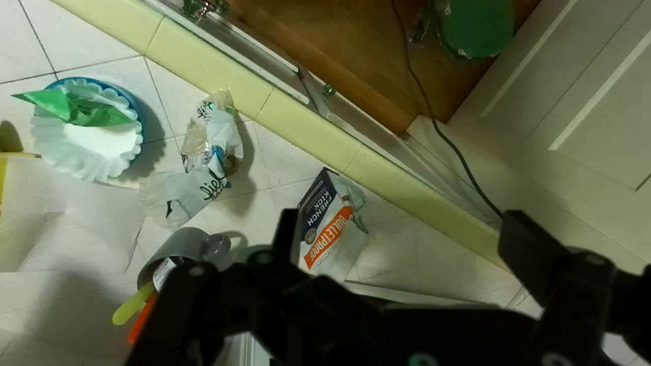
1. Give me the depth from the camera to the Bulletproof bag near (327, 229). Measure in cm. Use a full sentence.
From the lens, the Bulletproof bag near (327, 229) is about 46.7 centimeters away.
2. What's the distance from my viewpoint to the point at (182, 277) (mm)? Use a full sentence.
From the lens, the point at (182, 277) is about 105 millimeters away.
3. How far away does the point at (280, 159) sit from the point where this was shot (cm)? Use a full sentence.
Along the camera's viewing axis, the point at (280, 159) is 55.1 centimeters out.
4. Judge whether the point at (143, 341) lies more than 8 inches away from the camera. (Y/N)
N
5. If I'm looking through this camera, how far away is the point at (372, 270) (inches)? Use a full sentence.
The distance between the lens and the point at (372, 270) is 26.1 inches.
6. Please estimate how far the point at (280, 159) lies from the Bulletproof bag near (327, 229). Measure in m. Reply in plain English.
Straight-line distance, the point at (280, 159) to the Bulletproof bag near (327, 229): 0.143 meters.
